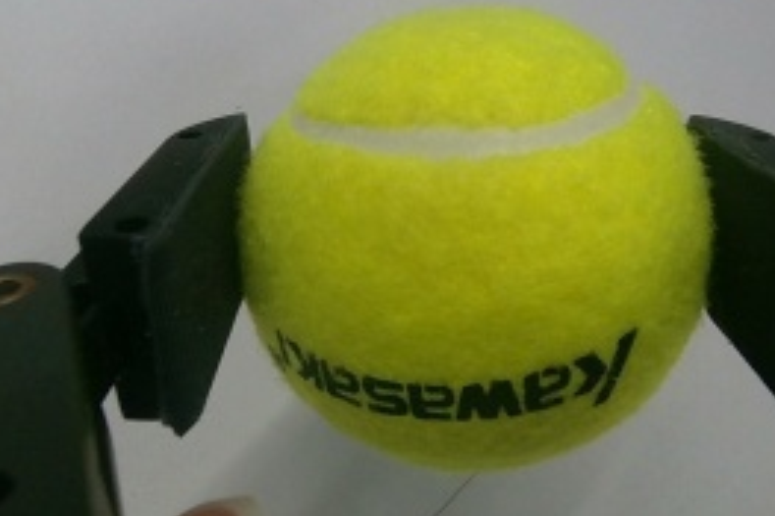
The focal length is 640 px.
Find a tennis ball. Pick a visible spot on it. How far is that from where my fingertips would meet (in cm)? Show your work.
Where the fingertips would meet: pixel (452, 187), depth ≈ 10.8 cm
Tennis ball: pixel (472, 225), depth ≈ 7.8 cm
Forward = object depth - fingertip depth = 7.8 - 10.8 = -3.0 cm
Right of the fingertips ≈ 0.1 cm
Down from the fingertips ≈ 0.6 cm
Distance = √(forward² + right² + down²) = √((-3.0)² + 0.1² + 0.6²) = 3.1 cm
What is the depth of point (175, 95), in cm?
19.6
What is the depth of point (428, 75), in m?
0.085
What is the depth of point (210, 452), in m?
0.155
